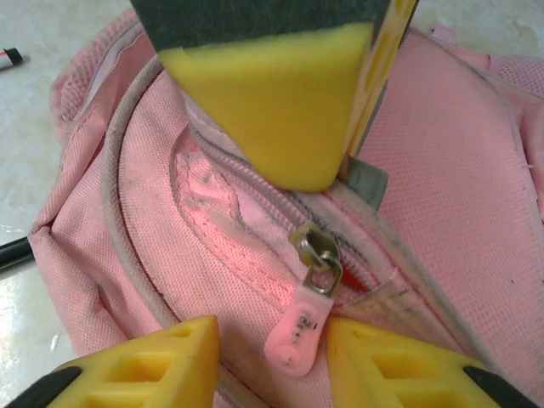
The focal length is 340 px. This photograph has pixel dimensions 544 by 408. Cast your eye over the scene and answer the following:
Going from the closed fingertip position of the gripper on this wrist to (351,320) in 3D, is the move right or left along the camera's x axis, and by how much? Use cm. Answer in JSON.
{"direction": "right", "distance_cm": 2.0}

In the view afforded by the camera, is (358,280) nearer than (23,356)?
Yes

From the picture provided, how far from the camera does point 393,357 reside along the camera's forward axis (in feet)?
0.231

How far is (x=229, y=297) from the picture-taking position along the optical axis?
93 millimetres

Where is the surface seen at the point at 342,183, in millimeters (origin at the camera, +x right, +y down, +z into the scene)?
(15, -5, 74)

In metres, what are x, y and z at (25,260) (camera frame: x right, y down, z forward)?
(-0.139, 0.030, 0.186)

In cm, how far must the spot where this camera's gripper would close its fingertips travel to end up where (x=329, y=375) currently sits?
2.0

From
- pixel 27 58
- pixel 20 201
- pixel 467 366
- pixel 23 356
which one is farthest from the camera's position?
pixel 27 58

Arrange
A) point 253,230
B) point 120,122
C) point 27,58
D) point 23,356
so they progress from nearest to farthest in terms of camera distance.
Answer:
point 253,230 → point 120,122 → point 23,356 → point 27,58

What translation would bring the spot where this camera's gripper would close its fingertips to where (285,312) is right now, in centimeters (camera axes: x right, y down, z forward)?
(0.3, -1.0, -1.2)

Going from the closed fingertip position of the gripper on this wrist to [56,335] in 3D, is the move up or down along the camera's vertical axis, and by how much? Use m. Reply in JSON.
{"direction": "down", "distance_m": 0.031}

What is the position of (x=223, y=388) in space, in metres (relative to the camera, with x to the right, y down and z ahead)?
(-0.013, 0.048, 0.089)

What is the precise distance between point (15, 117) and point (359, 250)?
25.6 centimetres

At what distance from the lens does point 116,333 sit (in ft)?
0.361

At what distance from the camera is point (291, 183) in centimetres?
7.3

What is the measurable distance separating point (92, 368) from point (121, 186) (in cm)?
6.0

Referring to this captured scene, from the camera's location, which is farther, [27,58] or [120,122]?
[27,58]

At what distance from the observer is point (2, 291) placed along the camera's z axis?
0.177 metres

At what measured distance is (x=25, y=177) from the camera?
208 mm

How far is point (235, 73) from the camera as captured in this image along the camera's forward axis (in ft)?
0.170

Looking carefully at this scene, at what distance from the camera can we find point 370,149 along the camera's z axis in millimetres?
128

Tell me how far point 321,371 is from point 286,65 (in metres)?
0.076

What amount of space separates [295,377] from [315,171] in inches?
2.23

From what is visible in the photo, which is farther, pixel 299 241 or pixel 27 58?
pixel 27 58

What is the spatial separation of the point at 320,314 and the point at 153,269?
52mm

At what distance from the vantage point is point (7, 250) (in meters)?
0.181
